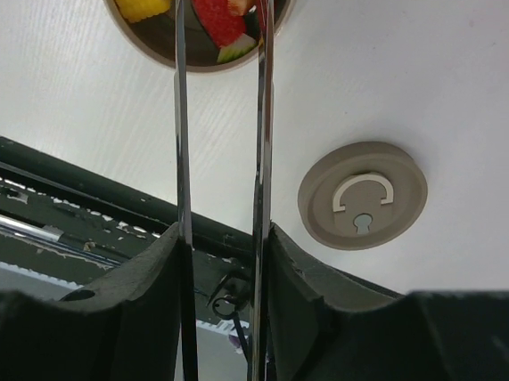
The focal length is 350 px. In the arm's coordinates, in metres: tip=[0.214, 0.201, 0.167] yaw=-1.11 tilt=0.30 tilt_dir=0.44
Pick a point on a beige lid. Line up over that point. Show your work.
Beige lid: at (363, 194)
Going straight down, the gripper lands at: (224, 98)
Gap right in the picture ≈ 0.127 m
Gap up in the picture ≈ -0.084 m
Picture right, in the arm's axes = (cos(yaw), sin(yaw)) = (cos(-1.11), sin(-1.11)) = (0.445, -0.896)
Picture up, in the arm's axes = (-sin(yaw), cos(yaw)) = (0.896, 0.445)
Move = gap right × picture right + gap up × picture up = 0.127 × (0.445, -0.896) + (-0.084) × (0.896, 0.445) = (-0.019, -0.151) m
Target = tip + move = (0.214, 0.201) + (-0.019, -0.151) = (0.195, 0.050) m
Distance to move = √((-0.019)² + (-0.151)²) = 0.152 m
Already lined up (within 0.02 m)? 0.152 ≥ 0.02, so no
